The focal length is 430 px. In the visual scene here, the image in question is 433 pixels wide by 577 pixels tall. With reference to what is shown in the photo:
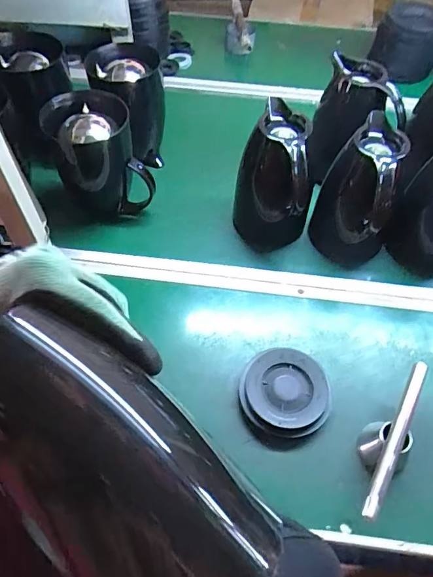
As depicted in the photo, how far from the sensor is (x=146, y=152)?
832mm

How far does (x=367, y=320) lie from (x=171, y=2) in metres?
1.44

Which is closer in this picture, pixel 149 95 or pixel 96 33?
pixel 149 95

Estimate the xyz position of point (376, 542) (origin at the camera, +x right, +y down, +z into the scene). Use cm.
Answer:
(18.3, 29.1, 49.5)

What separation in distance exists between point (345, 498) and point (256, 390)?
165 millimetres

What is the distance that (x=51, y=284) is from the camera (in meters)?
0.24

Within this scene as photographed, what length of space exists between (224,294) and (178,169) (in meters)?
0.31

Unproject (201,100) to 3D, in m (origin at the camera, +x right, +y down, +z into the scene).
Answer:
(-0.034, -0.418, 0.960)

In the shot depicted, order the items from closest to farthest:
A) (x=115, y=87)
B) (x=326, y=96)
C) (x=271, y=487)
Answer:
(x=271, y=487)
(x=115, y=87)
(x=326, y=96)

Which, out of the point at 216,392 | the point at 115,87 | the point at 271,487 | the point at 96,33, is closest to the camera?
the point at 271,487

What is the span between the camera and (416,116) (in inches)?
30.27

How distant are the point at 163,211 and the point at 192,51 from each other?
21.50 inches

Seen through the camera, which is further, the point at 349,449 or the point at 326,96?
the point at 326,96

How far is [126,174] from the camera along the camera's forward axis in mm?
726

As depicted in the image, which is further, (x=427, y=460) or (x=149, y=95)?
(x=149, y=95)

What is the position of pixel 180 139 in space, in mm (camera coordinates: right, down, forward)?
(-76, -316, 917)

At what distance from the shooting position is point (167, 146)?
0.90 m

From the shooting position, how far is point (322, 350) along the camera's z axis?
2.077 ft

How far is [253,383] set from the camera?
576mm

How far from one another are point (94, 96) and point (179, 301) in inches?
13.96

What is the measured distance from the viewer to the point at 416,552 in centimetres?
49.3

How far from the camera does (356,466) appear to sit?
548 mm

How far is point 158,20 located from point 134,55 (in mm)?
314
